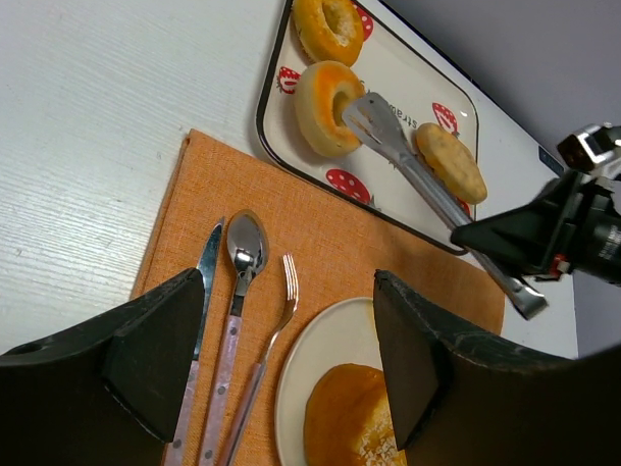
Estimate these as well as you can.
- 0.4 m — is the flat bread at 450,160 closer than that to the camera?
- No.
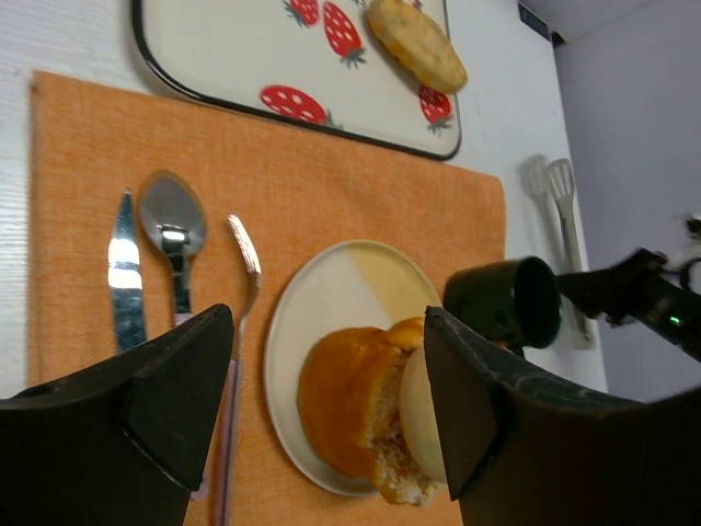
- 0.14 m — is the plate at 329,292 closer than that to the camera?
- No.
